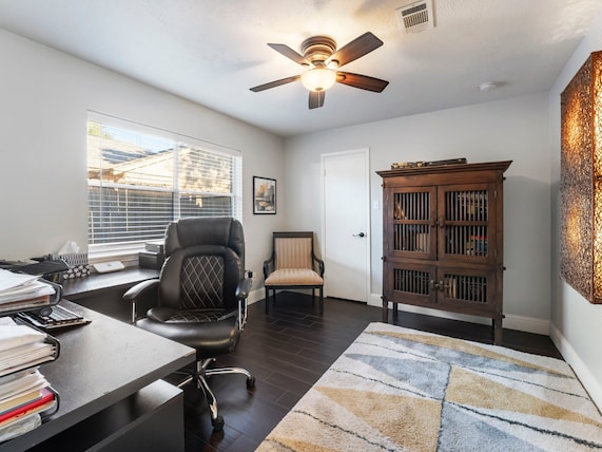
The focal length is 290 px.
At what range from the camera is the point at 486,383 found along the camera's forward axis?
2.13 m

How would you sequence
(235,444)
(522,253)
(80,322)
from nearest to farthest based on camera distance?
(80,322) < (235,444) < (522,253)

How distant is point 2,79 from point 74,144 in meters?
0.53

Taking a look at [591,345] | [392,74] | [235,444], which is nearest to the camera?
[235,444]

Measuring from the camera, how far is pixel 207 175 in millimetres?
3517

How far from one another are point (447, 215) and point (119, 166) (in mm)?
3205

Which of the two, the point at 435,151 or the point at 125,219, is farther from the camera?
the point at 435,151

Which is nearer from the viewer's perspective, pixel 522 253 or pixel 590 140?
pixel 590 140

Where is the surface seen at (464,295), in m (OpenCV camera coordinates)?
(1.61, 0.68, 2.90)

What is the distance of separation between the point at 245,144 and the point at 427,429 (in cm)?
351

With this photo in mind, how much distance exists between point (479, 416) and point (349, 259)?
2.48 meters

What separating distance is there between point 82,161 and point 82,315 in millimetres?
1616

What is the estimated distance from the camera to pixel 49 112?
7.00ft

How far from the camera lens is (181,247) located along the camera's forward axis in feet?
7.68

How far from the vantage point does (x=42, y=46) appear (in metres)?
2.09

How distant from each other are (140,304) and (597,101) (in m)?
3.50

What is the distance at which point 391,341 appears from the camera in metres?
2.80

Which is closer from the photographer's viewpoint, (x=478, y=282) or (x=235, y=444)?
(x=235, y=444)

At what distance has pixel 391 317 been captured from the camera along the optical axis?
11.5 feet

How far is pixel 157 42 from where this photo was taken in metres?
2.06

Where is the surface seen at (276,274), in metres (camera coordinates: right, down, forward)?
(-0.33, 0.64, 3.88)

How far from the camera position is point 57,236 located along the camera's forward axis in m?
2.21

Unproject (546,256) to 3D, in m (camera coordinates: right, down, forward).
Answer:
(2.50, 0.30, 3.01)
